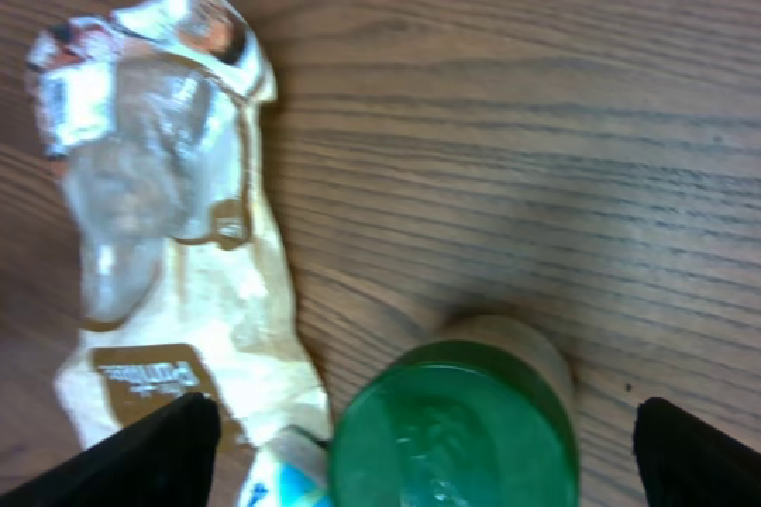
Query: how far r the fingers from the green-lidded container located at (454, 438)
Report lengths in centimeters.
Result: 1.7
